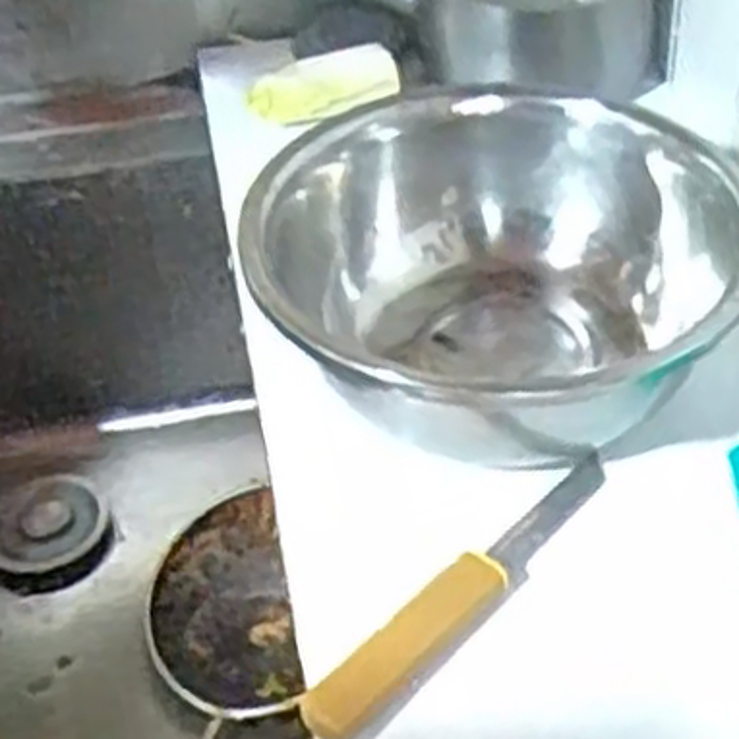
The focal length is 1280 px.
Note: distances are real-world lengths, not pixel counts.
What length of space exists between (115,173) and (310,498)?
328 millimetres

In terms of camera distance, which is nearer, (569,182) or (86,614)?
(569,182)

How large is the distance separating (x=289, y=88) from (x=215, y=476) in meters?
0.311

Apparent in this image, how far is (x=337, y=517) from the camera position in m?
0.656

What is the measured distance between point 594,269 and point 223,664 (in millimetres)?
378

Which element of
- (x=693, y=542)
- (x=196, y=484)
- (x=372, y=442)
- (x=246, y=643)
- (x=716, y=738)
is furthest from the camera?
(x=196, y=484)

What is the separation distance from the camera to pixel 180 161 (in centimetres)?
87.4

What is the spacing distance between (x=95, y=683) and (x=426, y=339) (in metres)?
0.352

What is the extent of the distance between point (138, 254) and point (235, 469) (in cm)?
17.1

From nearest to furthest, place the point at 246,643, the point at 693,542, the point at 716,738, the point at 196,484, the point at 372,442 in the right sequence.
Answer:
the point at 716,738 → the point at 693,542 → the point at 372,442 → the point at 246,643 → the point at 196,484

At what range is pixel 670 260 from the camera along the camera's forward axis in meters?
0.590

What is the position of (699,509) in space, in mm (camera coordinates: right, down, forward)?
(144, 61, 555)

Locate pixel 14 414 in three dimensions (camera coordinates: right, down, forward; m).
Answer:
(-0.252, 0.031, 0.951)

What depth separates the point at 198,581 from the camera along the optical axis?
874 millimetres

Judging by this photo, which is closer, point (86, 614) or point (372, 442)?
point (372, 442)

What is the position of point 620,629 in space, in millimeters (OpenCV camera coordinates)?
(100, 104, 516)

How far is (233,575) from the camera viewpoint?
0.876m

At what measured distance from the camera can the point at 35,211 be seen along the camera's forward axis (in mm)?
882

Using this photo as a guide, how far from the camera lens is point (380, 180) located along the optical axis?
65.4cm

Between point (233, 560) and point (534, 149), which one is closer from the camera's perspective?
point (534, 149)

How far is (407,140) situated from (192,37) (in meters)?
0.315

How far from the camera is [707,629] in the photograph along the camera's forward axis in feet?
1.683

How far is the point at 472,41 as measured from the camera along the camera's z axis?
0.789 m
